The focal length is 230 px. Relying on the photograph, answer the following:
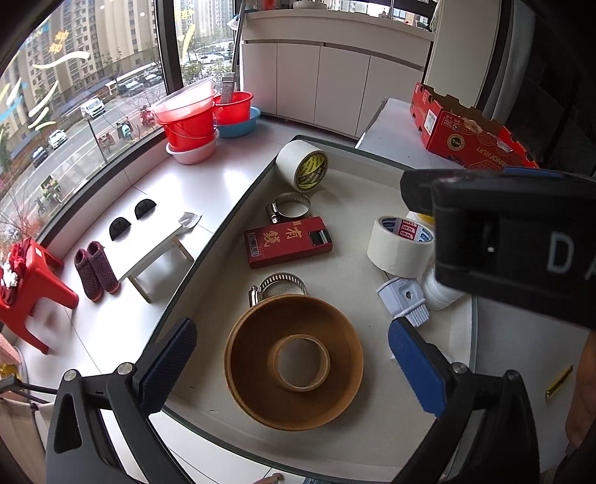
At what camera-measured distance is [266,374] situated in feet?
0.407

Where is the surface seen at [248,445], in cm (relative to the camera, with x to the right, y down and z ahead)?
(-2.6, 11.4, 10.0)

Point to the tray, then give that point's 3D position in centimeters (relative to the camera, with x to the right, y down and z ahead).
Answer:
[265, 177], at (-2.6, -7.2, 20.5)

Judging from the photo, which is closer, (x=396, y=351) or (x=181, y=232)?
(x=396, y=351)

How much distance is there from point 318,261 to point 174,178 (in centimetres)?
120.6

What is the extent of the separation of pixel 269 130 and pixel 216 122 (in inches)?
13.91

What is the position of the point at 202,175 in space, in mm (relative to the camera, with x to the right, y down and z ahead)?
(-475, -418, 1099)

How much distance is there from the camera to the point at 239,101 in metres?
1.124

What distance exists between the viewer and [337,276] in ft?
0.587

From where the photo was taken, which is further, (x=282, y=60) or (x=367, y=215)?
(x=282, y=60)

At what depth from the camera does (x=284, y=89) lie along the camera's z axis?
1195 mm

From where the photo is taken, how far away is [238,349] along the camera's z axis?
0.410 feet

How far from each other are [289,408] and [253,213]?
159mm

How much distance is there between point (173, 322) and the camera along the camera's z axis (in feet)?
0.427

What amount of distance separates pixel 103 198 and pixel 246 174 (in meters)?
0.841

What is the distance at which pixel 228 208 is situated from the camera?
965mm

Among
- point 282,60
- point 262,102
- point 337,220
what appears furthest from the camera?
point 262,102

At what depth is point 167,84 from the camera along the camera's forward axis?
37.01 inches
